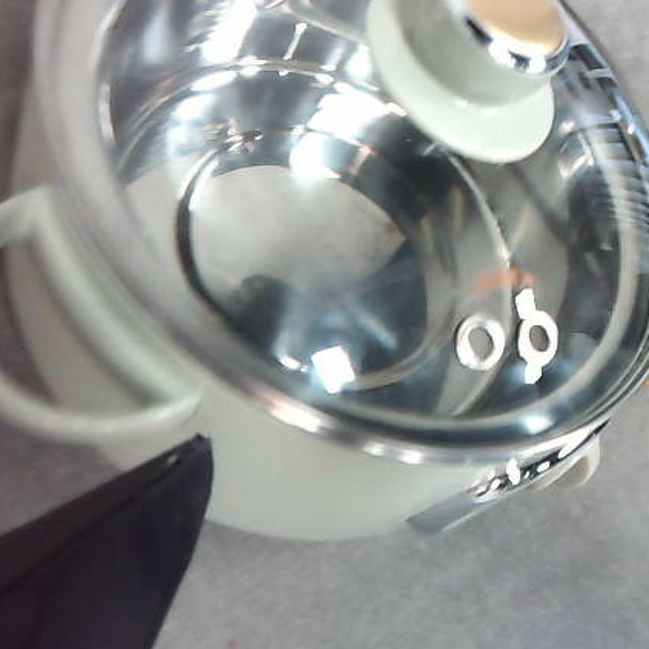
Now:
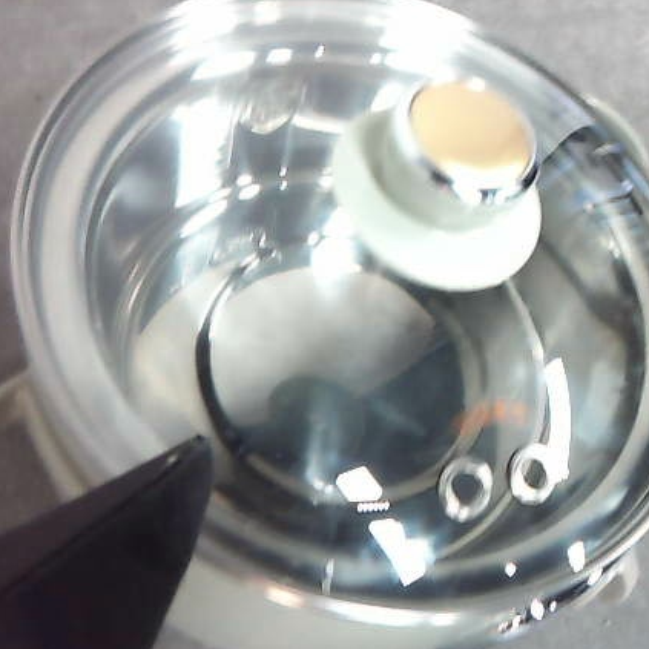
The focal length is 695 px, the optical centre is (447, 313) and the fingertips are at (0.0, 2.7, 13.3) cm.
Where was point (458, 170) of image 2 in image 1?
[497, 33]
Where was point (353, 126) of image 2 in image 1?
out of view
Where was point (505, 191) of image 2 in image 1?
[535, 65]
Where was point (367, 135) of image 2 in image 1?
[402, 1]
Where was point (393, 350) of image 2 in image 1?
[363, 251]
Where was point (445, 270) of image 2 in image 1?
[466, 136]
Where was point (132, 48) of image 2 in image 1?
out of view
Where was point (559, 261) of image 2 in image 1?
[528, 187]
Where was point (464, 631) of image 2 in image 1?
[439, 496]
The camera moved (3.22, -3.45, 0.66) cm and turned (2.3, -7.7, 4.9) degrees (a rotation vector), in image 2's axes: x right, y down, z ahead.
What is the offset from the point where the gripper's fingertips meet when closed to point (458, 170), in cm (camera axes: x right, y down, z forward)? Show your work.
In image 1: (497, 33)
Lens distortion: small
Without the rotation = (497, 33) rotated by (-2.3, 7.7, -4.9) degrees = (568, 53)
Parallax in y = 53 - 170 = -117 px
Pixels from centre = 53 - 313 = -260 px
Depth = (focal length × move down - pixels from centre × move ahead) / parallax = (695 × (-3.45) - (-260) × 0.66) / (-117) = (-2397.75 - (-171.6)) / (-117) = -2226.15 / (-117) = 19.0 cm
Right of the camera = (x - centre x) × depth / focal length = (458 - 447) × 19.0 / 695 = 0.3 cm
Down from the camera = (y - centre y) × depth / focal length = (170 - 313) × 19.0 / 695 = -3.9 cm
Offset = (right, down, depth) - fingertips = (0.3, -3.9, 19.0) - (0.0, 2.7, 13.3) = (0.3, -6.6, 5.7) cm
Between the fingers? no
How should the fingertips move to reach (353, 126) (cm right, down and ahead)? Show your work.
In image 1: out of view, so can't triangulate
Estimated depth ≈ 21.9 cm
Right of the camera = (x - centre x) × depth / focal length = (353 - 447) × 21.9 / 695 = -3.0 cm
Down from the camera = (y - centre y) × depth / focal length = (126 - 313) × 21.9 / 695 = -5.9 cm
Offset = (right, down, depth) - fingertips = (-3.0, -5.9, 21.9) - (0.0, 2.7, 13.3) = (-3.0, -8.6, 8.6) cm
Between the fingers? no
